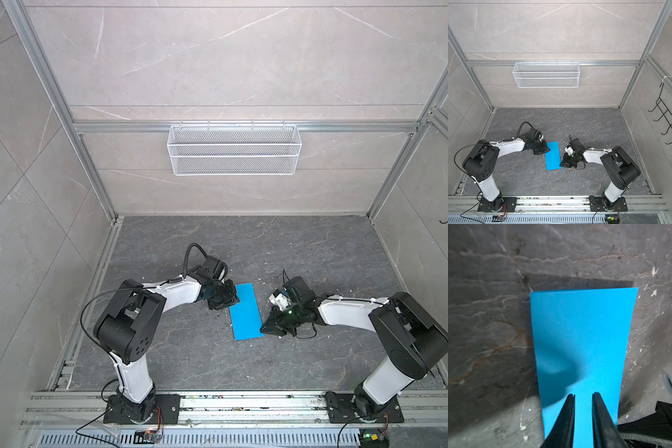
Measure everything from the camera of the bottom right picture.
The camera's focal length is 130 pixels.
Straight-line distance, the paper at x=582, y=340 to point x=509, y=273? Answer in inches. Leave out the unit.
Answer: 2.4
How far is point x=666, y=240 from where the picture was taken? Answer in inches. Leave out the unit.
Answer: 4.2
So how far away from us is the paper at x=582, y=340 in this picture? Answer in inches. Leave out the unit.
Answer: 3.8
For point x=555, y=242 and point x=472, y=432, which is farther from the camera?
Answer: point x=472, y=432
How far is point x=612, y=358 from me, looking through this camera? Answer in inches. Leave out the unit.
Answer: 4.7
